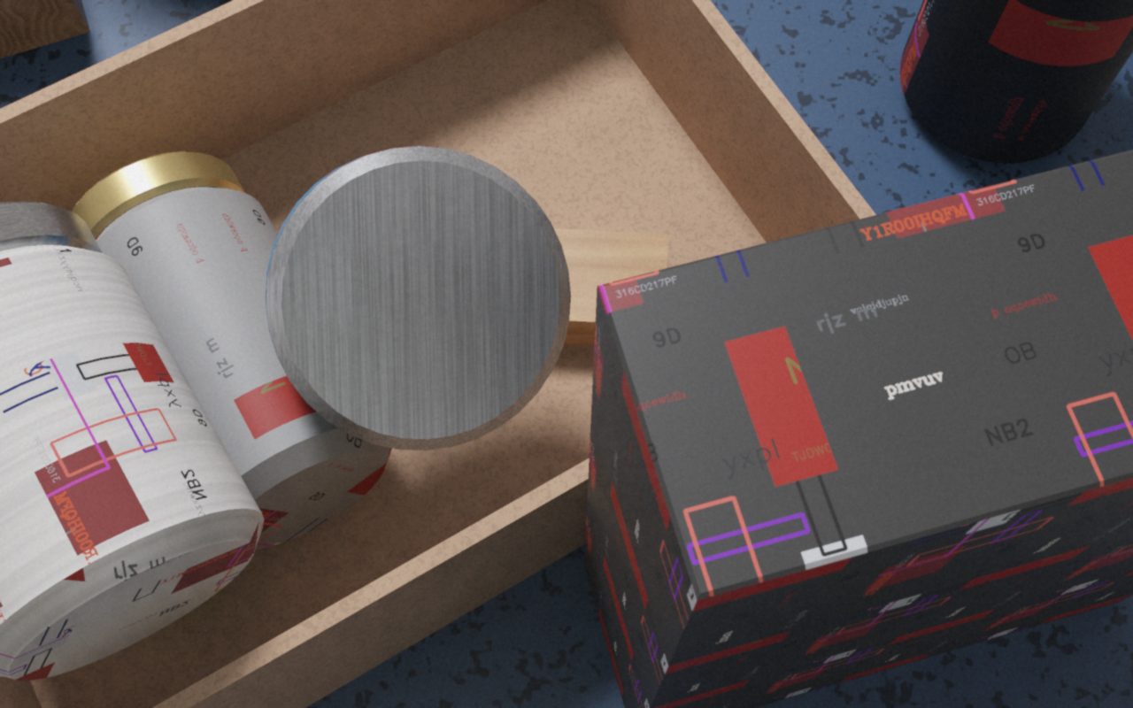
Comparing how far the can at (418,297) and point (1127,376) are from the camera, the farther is the can at (418,297).
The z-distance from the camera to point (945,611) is 0.323 m.
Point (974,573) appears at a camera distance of 0.275 m.
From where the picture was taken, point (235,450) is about 0.383 m away.
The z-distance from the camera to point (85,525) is 0.314 m.
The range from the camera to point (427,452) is 0.451 m.
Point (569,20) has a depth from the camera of 0.518 m.
